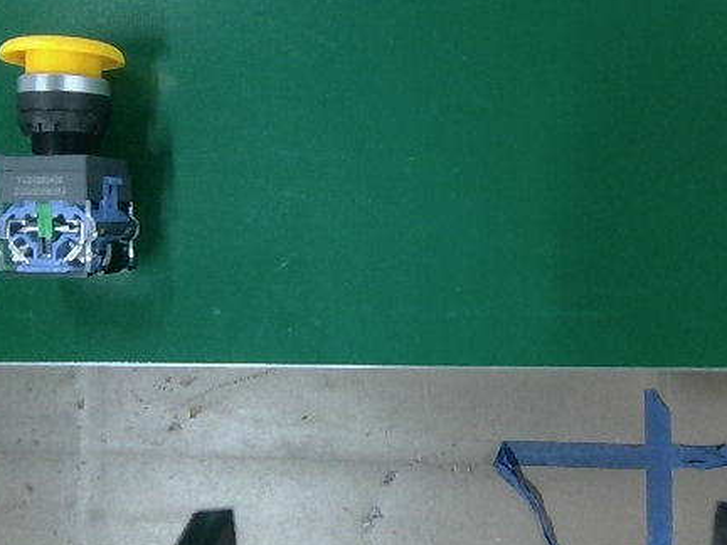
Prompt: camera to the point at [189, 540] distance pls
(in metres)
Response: 0.136 m

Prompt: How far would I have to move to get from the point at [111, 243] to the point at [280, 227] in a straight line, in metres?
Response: 0.056 m

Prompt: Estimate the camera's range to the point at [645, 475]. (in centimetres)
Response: 31.5 cm

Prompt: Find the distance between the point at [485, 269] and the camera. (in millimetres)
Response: 258 mm

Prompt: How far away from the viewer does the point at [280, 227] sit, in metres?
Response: 0.274 m

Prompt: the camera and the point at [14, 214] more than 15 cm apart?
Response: Yep

